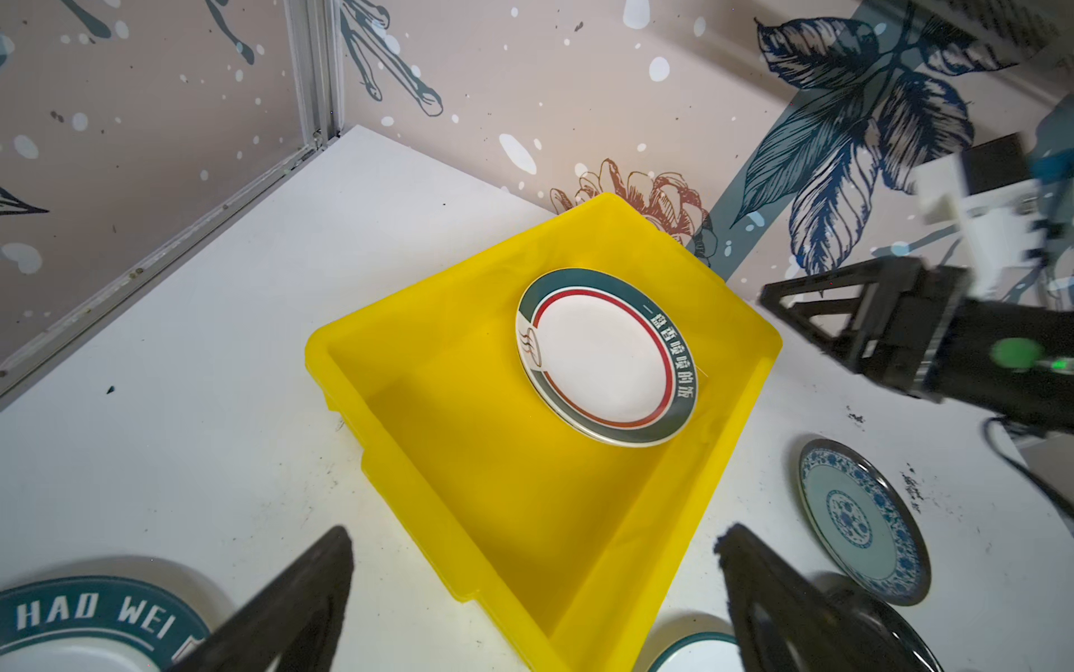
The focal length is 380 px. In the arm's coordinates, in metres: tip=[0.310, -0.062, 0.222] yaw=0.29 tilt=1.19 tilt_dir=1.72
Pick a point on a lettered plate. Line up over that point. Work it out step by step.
Lettered plate: pixel (88, 617)
Going straight down, the gripper lands at: (426, 619)
Error right in the picture ≈ -0.174 m
Error up in the picture ≈ -0.005 m
Picture right, in the arm's axes = (cos(yaw), sin(yaw)) = (cos(0.29), sin(0.29)) = (0.958, 0.286)
Picture up, in the arm's axes = (-sin(yaw), cos(yaw)) = (-0.286, 0.958)
Move = error right × picture right + error up × picture up = -0.174 × (0.958, 0.286) + (-0.005) × (-0.286, 0.958) = (-0.165, -0.055) m
Target = tip + move = (0.310, -0.062) + (-0.165, -0.055) = (0.145, -0.117) m
Distance to move = √((-0.165)² + (-0.055)²) = 0.174 m
Already lined up (within 0.02 m)? 0.174 ≥ 0.02, so no
